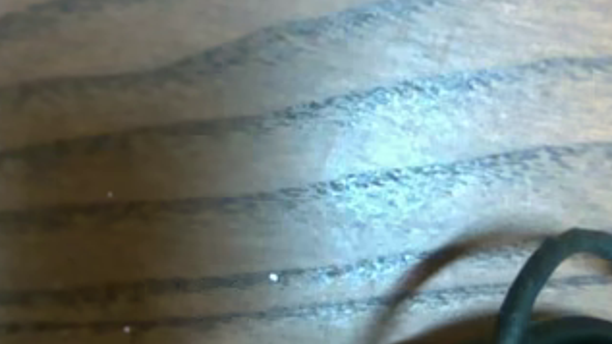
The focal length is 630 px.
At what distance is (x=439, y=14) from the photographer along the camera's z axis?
101 millimetres

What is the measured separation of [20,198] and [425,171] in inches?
2.41

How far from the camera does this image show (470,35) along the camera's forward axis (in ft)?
0.334

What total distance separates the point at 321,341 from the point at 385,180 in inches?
1.07

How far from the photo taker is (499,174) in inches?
4.01

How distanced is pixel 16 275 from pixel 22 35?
35mm

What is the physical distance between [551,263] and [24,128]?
0.082 m

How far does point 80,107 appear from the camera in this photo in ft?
0.307

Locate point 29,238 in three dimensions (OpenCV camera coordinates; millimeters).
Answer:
(-40, 10, 92)

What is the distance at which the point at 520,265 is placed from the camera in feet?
0.334

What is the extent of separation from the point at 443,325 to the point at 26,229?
2.59 inches

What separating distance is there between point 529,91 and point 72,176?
0.073 m

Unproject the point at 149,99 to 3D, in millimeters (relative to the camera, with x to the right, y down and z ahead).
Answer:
(-23, -11, 95)

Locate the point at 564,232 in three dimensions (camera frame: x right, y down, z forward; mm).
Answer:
(43, 10, 103)

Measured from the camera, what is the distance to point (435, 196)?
10.0cm

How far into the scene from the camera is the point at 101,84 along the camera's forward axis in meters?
0.094

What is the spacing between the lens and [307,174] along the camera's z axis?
98 mm

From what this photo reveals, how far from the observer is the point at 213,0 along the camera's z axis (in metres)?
0.097
